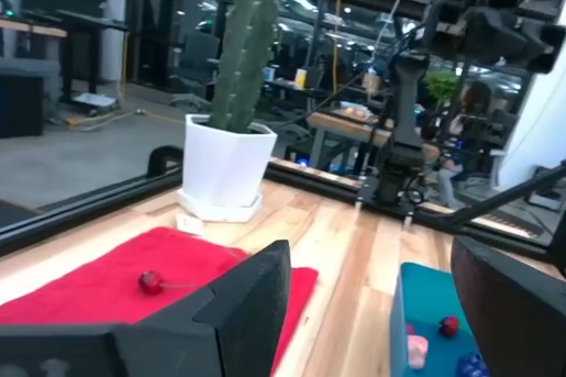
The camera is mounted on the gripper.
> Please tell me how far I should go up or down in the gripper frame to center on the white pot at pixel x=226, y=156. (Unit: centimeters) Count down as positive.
+7.2
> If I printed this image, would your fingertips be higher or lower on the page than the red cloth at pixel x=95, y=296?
Higher
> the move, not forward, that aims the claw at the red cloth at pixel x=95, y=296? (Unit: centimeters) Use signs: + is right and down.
-24.1, +15.3
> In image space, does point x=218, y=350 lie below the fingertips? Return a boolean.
True
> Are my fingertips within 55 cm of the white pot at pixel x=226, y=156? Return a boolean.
True
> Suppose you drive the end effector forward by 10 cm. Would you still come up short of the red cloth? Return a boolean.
True
